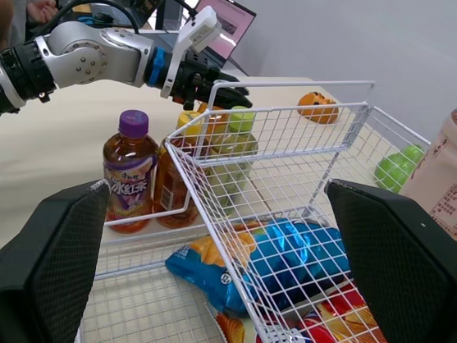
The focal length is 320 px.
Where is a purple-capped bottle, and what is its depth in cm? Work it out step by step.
Location: (131, 150)
Edges: (103, 165), (155, 165)
Span in the image = 155 − 103 = 52 px
Physical span ≈ 5.2 cm
Distance = focal length × physical span / span in the image = 320 × 5.2 / 52 = 32.0 cm
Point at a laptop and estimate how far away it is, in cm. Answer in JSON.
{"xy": [235, 18], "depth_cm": 110.4}
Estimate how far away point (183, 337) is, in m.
0.300
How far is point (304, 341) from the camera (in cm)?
23.3
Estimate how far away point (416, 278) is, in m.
0.064
